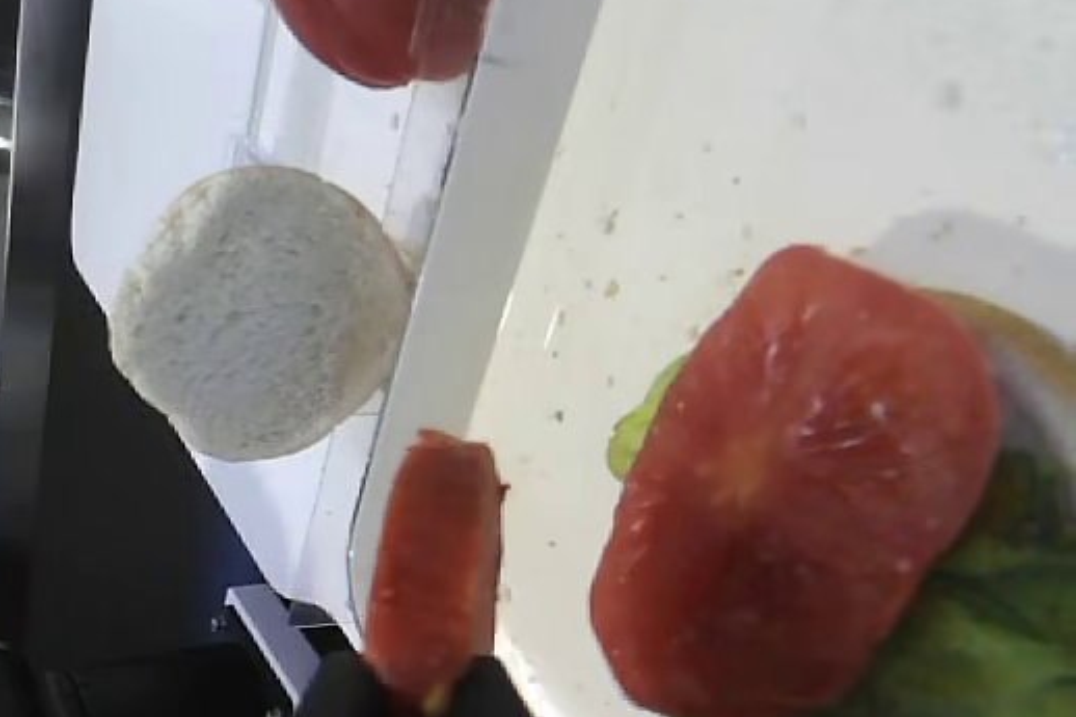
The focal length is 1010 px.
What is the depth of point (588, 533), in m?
0.249
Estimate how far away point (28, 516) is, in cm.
85.2
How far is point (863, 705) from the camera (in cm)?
15.1
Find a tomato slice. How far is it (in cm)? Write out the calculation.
Pixel: (815, 462)
Endpoints: (652, 709), (922, 295)
Size in pixels = sqrt((922 - 652)^2 + (709 - 295)^2) = 494 px
Actual size ≈ 7.9 cm
Distance from the camera = focal length * actual size / size in pixels = 1010 * 7.9 / 494 = 16.2 cm
